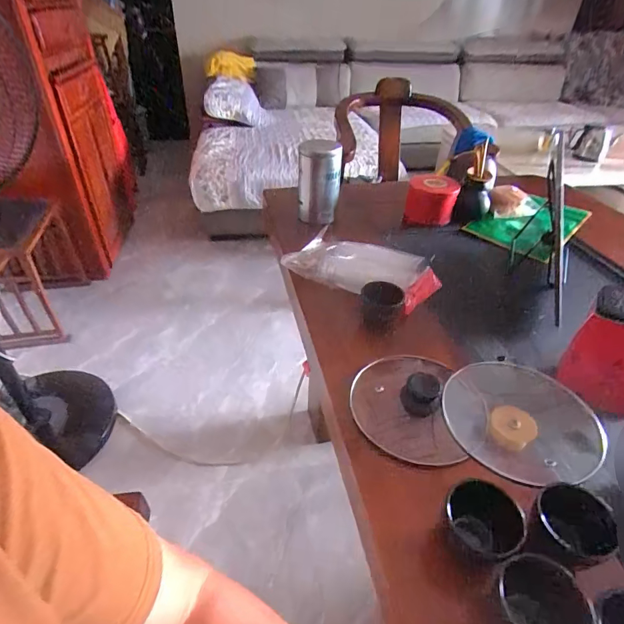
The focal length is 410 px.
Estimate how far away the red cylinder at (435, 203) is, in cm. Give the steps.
Edges: (405, 198), (457, 198)
True span ≈ 11.6 cm
Span in pixels = 457 − 405 = 52 px
Distance from the camera = focal length × true span / span in pixels = 410 × 11.6 / 52 = 91.5 cm
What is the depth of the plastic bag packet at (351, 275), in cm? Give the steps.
Edges: (304, 247), (434, 292)
True span ≈ 23.3 cm
Span in pixels = √((434 − 304)² + (292 − 247)²) = 138 px
Distance from the camera = focal length × true span / span in pixels = 410 × 23.3 / 138 = 69.2 cm
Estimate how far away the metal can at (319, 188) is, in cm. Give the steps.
Edges: (321, 139), (320, 226)
True span ≈ 18.5 cm
Span in pixels = √((321 − 320)² + (226 − 139)²) = 87 px
Distance from the camera = focal length × true span / span in pixels = 410 × 18.5 / 87 = 87.2 cm
